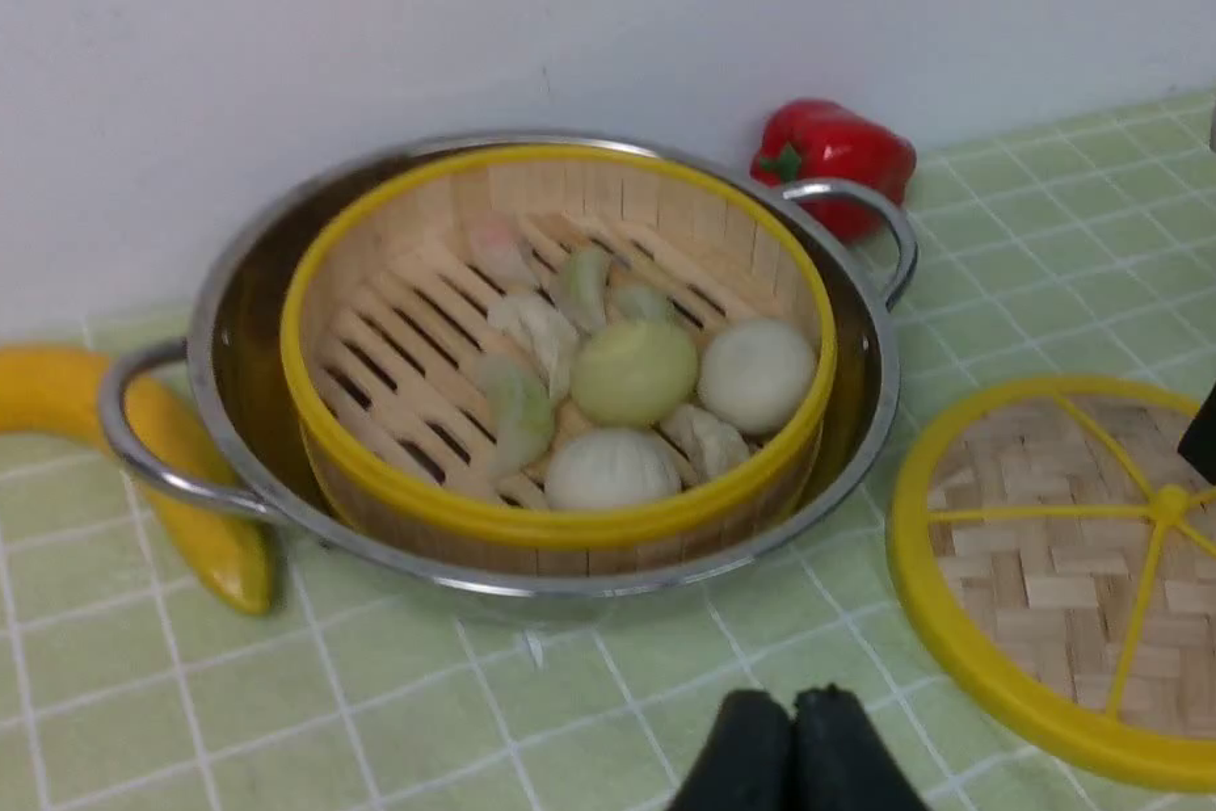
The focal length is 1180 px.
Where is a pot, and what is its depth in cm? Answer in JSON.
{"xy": [243, 402], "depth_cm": 43.6}
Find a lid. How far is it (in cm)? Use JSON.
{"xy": [1147, 608], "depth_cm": 48.7}
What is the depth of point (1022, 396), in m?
0.572
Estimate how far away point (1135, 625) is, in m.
0.482
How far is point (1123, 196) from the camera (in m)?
0.734
